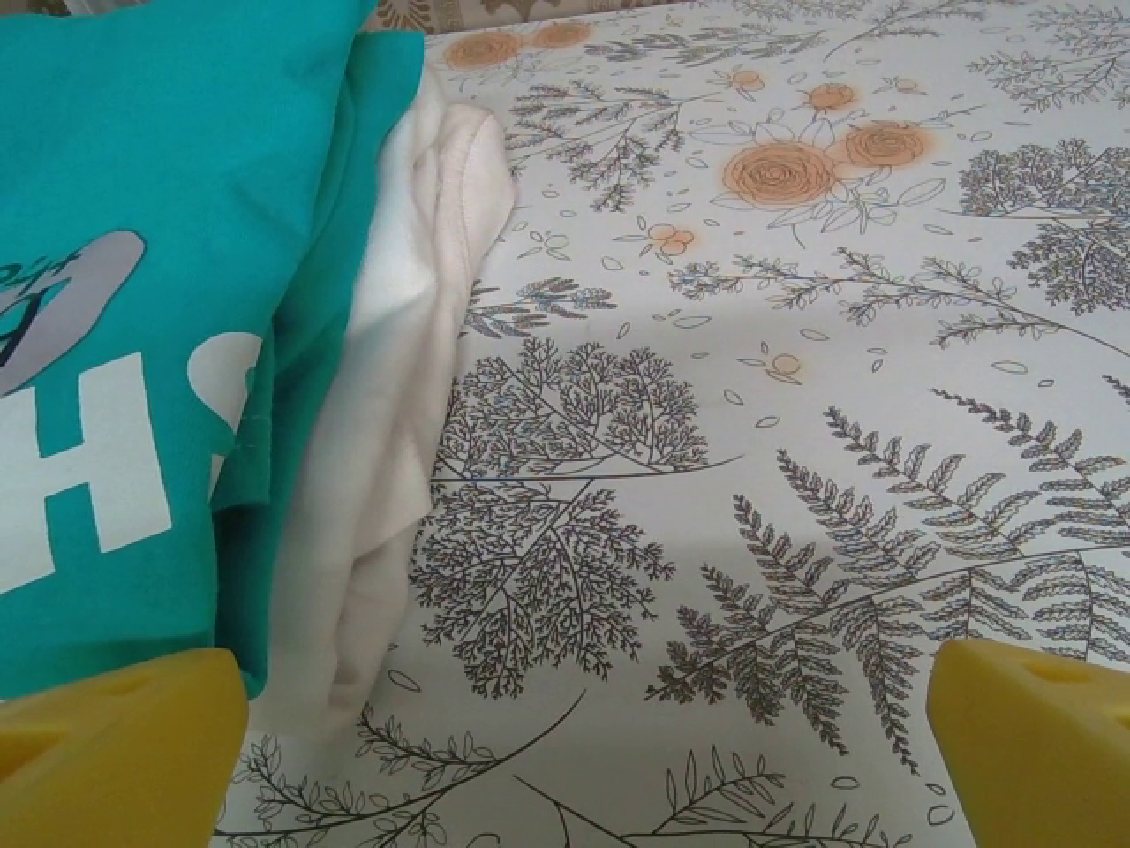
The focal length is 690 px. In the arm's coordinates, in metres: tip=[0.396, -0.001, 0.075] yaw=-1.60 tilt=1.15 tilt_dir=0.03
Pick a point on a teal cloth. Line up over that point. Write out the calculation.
Teal cloth: at (195, 140)
Going straight down, the gripper lands at: (620, 779)
Offset right in the image ≈ -0.080 m
Offset up in the image ≈ 0.110 m
Image right, in the arm's axes = (cos(yaw), sin(yaw)) = (cos(-1.60), sin(-1.60)) = (-0.029, -1.000)
Image up, in the arm's axes = (-sin(yaw), cos(yaw)) = (1.000, -0.029)
Move = offset right * image right + offset up * image up = -0.080 * (-0.029, -1.000) + 0.110 * (1.000, -0.029) = (0.112, 0.077) m
Target = tip + move = (0.396, -0.001) + (0.112, 0.077) = (0.508, 0.076) m
Distance to move = sqrt(0.112^2 + 0.077^2) = 0.136 m
Lined up to begin with (within 0.02 m)? 0.136 >= 0.02, so no
